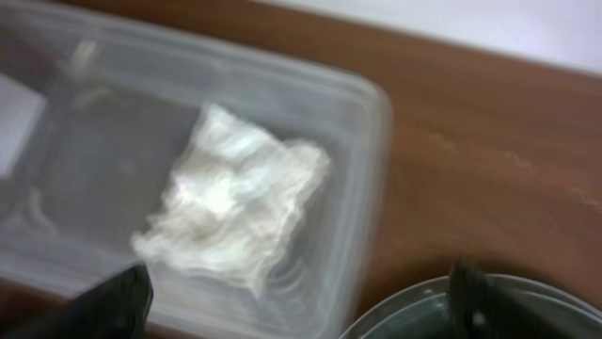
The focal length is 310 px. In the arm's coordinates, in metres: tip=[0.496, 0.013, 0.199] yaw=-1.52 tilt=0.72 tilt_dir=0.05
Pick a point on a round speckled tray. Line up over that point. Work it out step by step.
Round speckled tray: pixel (410, 316)
Going straight down, the gripper lands at: (298, 262)
Offset right in the picture ≈ 0.103 m
Offset up in the picture ≈ -0.046 m
Picture right, in the arm's axes = (cos(yaw), sin(yaw)) = (cos(-1.52), sin(-1.52)) = (0.051, -0.999)
Picture up, in the arm's axes = (-sin(yaw), cos(yaw)) = (0.999, 0.051)
Move = offset right × picture right + offset up × picture up = 0.103 × (0.051, -0.999) + (-0.046) × (0.999, 0.051) = (-0.041, -0.105) m
Goal = tip + move = (0.496, 0.013) + (-0.041, -0.105) = (0.455, -0.092) m
Distance to move = √((-0.041)² + (-0.105)²) = 0.113 m
Lined up before the move (within 0.02 m)? 0.113 ≥ 0.02, so no
